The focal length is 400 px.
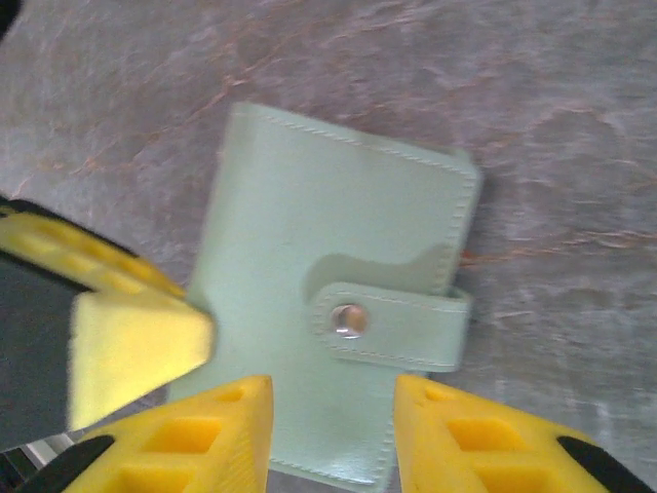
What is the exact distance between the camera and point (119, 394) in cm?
10.1

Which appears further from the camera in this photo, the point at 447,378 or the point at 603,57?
the point at 447,378

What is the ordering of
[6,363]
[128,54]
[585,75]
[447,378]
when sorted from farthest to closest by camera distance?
1. [128,54]
2. [447,378]
3. [585,75]
4. [6,363]

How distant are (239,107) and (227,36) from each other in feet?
0.29

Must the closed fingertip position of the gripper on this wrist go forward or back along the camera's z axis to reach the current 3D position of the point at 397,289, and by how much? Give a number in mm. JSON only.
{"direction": "forward", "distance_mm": 23}

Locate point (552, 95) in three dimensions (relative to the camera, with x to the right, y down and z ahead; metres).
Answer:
(0.064, -0.043, 0.115)

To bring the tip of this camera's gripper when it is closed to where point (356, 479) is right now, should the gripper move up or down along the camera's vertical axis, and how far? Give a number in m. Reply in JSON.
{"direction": "down", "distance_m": 0.040}

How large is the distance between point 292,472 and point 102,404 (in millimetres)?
63

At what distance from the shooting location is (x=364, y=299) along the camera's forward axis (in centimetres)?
11.4

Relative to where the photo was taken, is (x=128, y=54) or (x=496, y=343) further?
(x=128, y=54)

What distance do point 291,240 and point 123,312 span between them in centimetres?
4.7

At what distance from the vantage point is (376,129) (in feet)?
0.48

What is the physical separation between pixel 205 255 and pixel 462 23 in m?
0.11

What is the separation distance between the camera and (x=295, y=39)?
0.536 feet

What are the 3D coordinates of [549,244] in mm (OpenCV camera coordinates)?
(63, 1, 117)

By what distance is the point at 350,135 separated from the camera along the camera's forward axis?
11.6cm

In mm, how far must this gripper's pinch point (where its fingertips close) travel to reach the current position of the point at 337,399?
32

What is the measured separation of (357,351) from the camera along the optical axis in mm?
116

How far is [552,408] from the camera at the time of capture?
11.7 centimetres

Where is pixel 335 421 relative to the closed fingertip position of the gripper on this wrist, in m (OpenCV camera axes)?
(0.000, 0.020, 0.031)

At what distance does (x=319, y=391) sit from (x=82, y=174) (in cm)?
22.4

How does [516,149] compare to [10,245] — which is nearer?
[10,245]

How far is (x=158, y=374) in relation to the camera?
108mm

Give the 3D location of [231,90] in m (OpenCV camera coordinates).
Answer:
(-0.046, -0.070, 0.183)

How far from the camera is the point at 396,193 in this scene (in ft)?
0.38

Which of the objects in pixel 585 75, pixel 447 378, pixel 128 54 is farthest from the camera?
pixel 128 54

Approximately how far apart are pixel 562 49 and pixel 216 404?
0.421 ft
